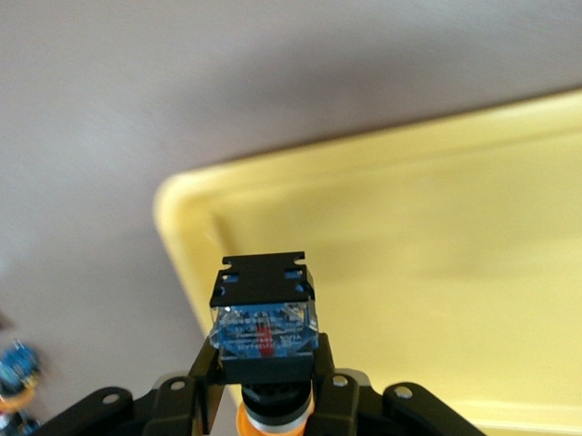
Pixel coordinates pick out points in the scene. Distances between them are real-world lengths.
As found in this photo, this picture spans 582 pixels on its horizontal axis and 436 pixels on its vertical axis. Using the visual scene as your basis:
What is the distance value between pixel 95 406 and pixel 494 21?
0.716ft

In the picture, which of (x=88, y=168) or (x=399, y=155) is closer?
(x=399, y=155)

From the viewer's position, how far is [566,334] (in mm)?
222

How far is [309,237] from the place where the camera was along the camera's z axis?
24.5 centimetres

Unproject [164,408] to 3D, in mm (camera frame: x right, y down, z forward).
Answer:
(-36, 55, 102)

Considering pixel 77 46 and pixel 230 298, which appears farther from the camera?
pixel 77 46

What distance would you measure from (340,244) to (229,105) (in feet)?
0.37

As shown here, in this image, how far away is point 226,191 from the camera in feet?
0.81

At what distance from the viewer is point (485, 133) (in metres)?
0.17

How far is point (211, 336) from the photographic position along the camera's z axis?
130 millimetres

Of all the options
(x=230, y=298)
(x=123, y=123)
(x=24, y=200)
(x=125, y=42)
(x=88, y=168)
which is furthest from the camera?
(x=24, y=200)

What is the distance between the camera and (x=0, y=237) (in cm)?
34.2

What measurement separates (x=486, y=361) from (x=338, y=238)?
0.14 m

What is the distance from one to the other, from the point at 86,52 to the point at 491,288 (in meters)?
0.30

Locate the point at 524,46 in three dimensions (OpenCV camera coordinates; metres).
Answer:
(0.108, -0.079, 0.166)

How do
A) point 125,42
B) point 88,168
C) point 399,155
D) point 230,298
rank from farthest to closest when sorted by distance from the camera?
point 88,168 > point 125,42 > point 399,155 > point 230,298

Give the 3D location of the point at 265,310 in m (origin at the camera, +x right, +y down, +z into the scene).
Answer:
(-0.009, 0.032, 0.123)

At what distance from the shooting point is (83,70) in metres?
0.24

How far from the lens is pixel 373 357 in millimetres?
275

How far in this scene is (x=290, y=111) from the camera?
210 millimetres

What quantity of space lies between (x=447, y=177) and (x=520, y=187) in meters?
0.04

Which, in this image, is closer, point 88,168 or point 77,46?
point 77,46

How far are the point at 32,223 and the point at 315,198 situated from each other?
0.26 metres
